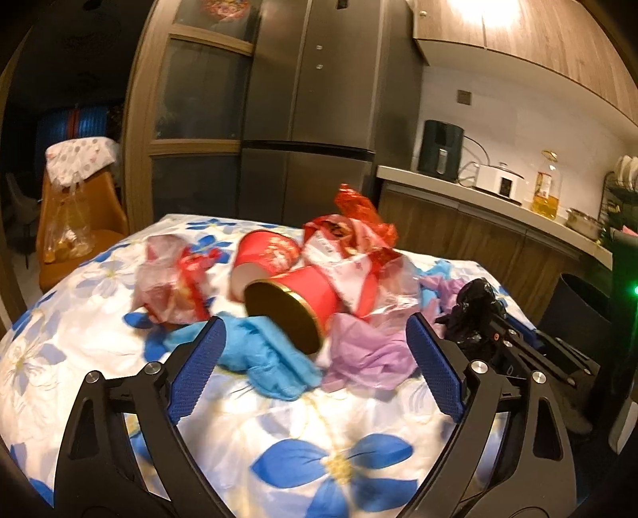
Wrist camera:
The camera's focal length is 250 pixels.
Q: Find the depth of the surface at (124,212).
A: 81.6 centimeters from the camera.
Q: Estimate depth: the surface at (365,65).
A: The camera is 67.5 centimeters from the surface at (365,65).
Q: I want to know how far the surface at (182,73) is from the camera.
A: 77.2 centimeters.
